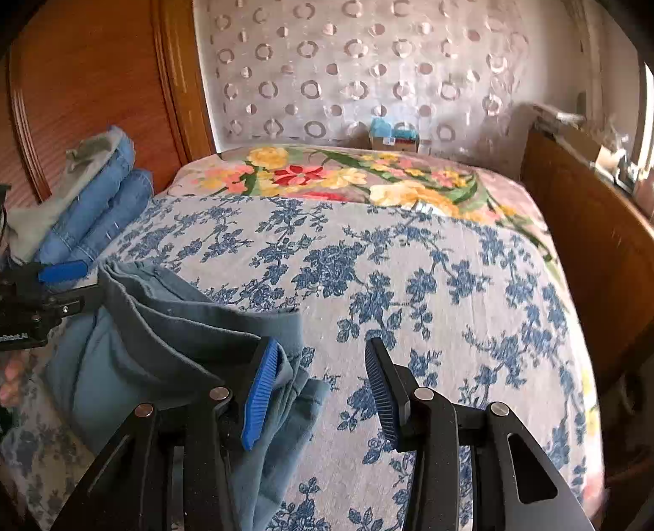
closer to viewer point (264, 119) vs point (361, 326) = point (361, 326)
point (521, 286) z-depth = 21.1 cm
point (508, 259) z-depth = 23.7 cm
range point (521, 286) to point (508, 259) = 3.6 cm
